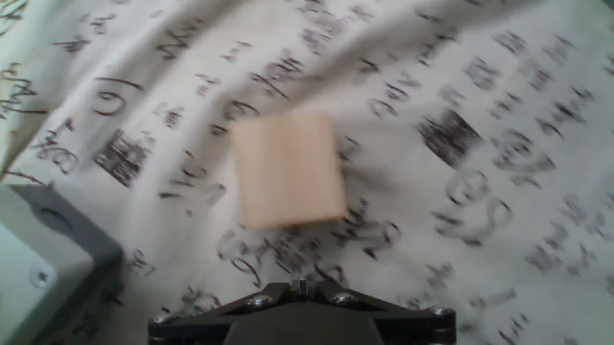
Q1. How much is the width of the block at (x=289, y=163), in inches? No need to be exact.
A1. 2 in

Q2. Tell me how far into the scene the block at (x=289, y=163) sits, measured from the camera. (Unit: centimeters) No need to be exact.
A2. 24 cm

